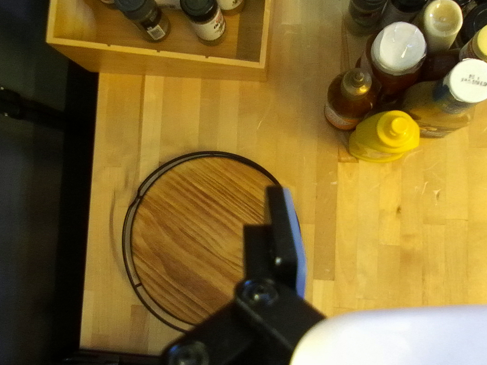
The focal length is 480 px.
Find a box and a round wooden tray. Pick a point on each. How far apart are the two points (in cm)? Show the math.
Box: at (161, 58), depth ≈ 61.8 cm
Round wooden tray: at (200, 198), depth ≈ 65.4 cm
Gap in the image plane ≈ 19.0 cm
Depth gap = 65.4 − 61.8 = 3.6 cm
Total distance = √(gap in the image plane² + depth gap²) = √(19.0² + 3.6²) = 19.3 cm
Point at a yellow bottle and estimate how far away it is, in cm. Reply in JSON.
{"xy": [385, 135], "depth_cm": 51.7}
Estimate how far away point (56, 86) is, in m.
0.905
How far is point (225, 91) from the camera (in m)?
0.688
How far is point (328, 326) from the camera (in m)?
0.080
